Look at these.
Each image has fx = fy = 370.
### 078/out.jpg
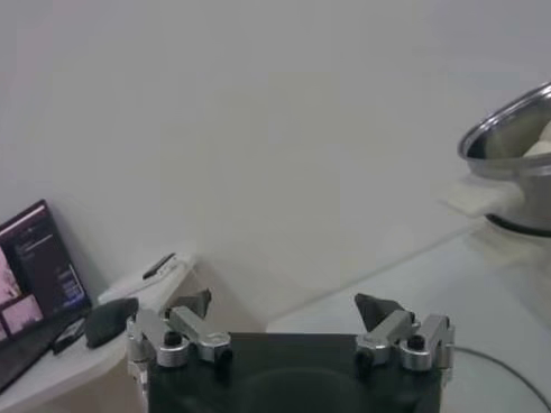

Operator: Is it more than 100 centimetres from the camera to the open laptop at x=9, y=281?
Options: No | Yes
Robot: No
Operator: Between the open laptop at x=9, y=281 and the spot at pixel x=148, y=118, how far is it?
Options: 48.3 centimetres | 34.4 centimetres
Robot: 48.3 centimetres
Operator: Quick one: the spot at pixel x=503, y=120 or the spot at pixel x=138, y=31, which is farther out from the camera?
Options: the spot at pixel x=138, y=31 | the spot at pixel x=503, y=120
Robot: the spot at pixel x=138, y=31
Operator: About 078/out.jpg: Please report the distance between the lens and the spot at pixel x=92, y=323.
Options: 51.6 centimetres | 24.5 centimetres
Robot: 51.6 centimetres
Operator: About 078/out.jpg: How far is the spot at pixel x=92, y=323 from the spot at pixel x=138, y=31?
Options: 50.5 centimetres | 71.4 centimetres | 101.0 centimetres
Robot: 50.5 centimetres
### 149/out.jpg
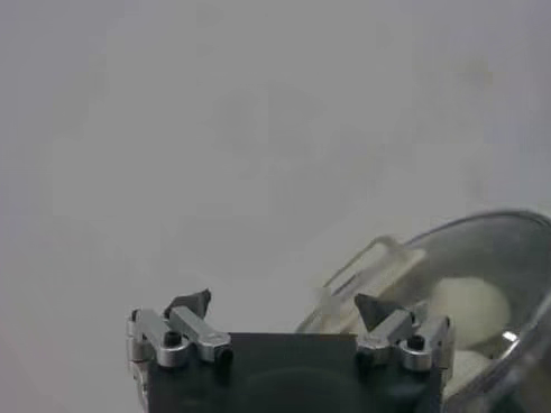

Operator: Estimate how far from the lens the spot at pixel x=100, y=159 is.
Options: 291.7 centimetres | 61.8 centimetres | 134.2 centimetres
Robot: 61.8 centimetres
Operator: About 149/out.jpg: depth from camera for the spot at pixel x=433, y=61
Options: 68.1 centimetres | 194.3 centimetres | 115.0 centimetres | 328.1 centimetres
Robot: 68.1 centimetres
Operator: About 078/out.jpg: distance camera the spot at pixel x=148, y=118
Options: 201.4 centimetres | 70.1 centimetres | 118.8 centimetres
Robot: 70.1 centimetres
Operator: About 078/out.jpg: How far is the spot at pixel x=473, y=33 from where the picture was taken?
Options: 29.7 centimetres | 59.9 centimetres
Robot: 59.9 centimetres
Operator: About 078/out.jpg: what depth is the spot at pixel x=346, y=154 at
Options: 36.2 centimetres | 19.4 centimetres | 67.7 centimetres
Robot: 67.7 centimetres
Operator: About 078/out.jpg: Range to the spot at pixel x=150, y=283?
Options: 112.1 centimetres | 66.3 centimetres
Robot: 66.3 centimetres
